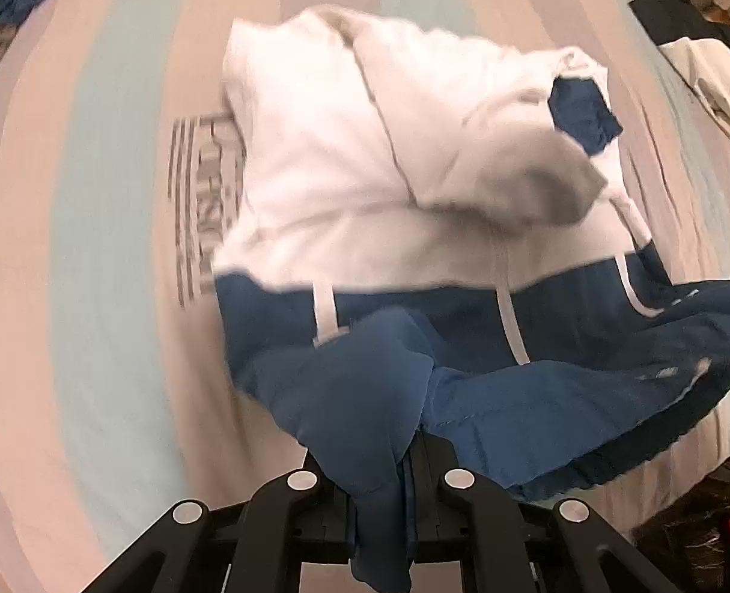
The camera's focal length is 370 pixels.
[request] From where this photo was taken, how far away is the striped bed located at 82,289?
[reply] Roughly 291 millimeters.
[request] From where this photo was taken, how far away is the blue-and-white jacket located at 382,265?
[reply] Roughly 323 millimeters.
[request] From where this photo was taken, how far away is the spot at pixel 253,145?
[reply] Roughly 319 millimeters.
